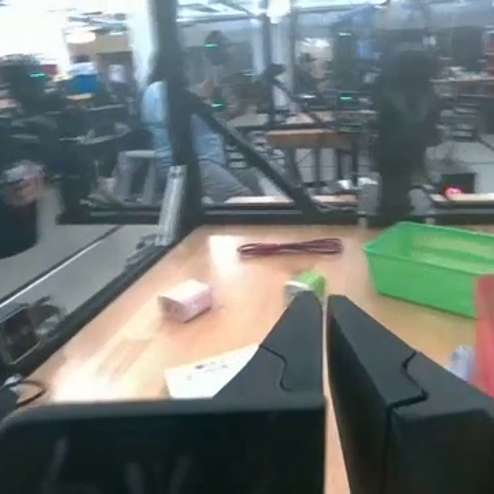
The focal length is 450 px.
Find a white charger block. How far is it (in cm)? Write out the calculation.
Pixel: (185, 301)
Opposite edges: (164, 312), (210, 289)
Apparent size = sqrt((210 - 164)^2 + (312 - 289)^2) = 51 px
Actual size ≈ 5.6 cm
Depth = focal length * actual size / apparent size = 450 * 5.6 / 51 = 49.4 cm
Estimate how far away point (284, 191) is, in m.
0.765
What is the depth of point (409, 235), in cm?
57.0
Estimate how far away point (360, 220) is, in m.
0.737
